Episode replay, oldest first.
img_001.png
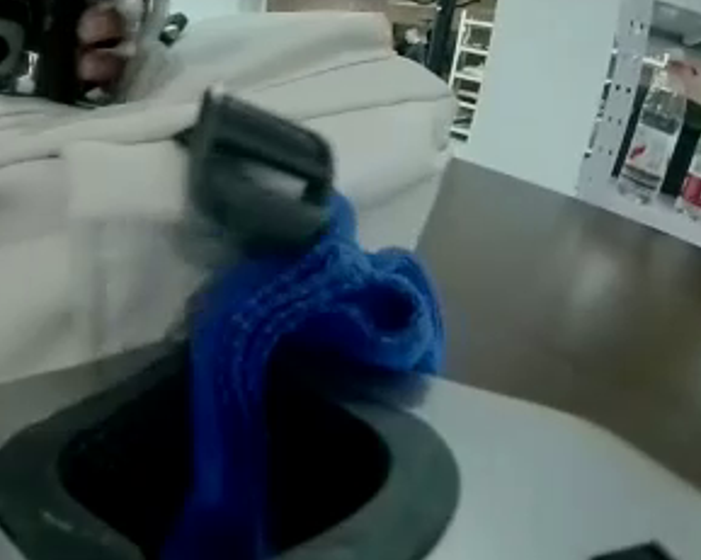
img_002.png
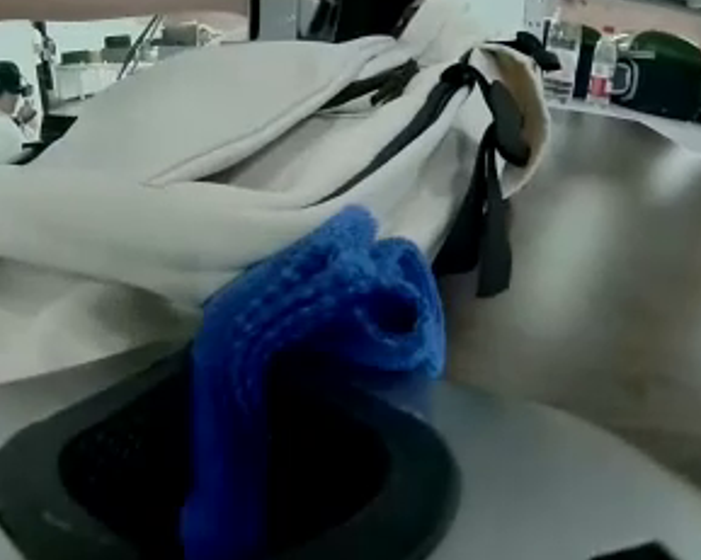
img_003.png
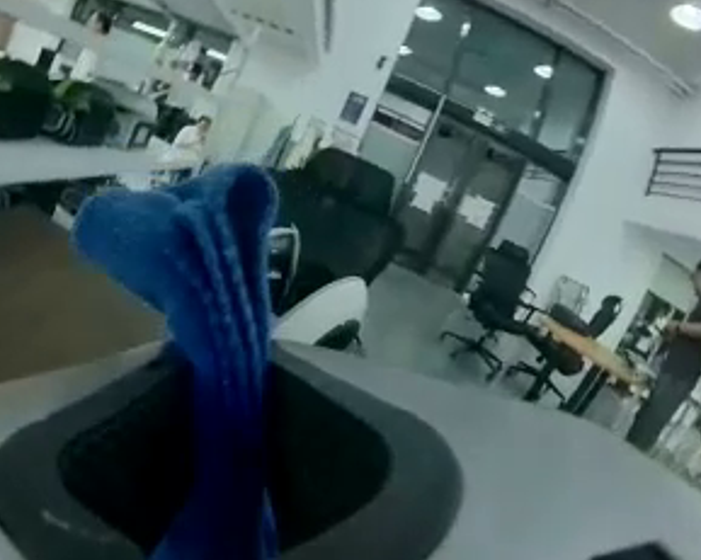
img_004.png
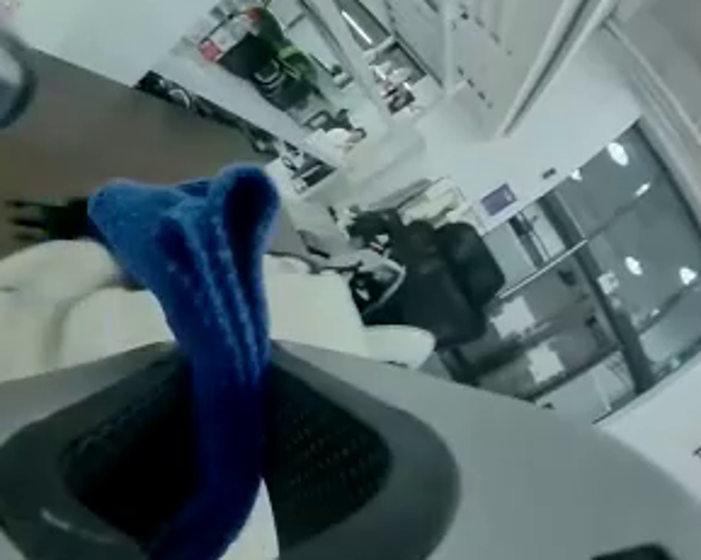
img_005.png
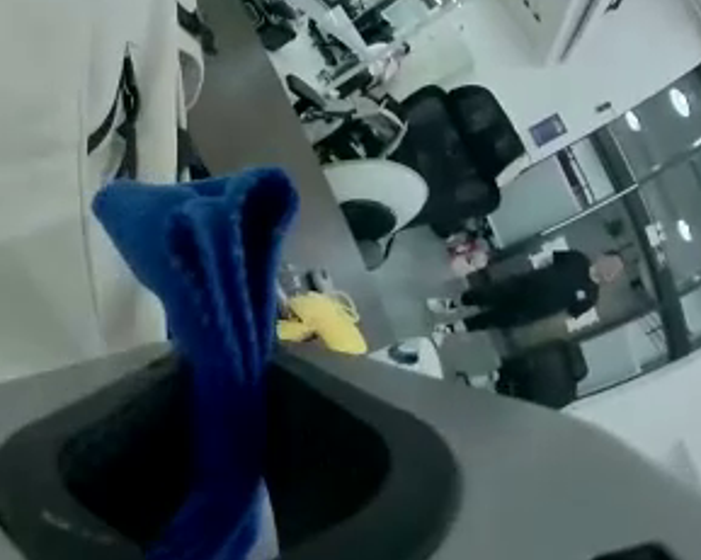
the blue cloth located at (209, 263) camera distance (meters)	0.082
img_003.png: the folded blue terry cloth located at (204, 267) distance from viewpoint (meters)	0.084
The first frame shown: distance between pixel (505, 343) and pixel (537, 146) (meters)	0.539
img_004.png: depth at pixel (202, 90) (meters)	0.885
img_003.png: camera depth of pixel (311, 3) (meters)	2.672
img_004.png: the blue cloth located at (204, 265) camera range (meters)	0.082
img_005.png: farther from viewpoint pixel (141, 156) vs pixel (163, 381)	pixel (141, 156)
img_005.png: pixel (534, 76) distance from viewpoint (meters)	4.483
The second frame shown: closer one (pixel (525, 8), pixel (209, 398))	pixel (209, 398)
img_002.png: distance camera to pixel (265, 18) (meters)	0.190
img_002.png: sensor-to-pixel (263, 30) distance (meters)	0.196
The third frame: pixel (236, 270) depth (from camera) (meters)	0.086
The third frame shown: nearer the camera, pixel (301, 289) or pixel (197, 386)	pixel (197, 386)
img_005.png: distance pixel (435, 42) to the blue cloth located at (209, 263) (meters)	5.630
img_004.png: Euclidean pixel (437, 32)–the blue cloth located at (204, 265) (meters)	1.895
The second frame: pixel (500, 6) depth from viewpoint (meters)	0.711
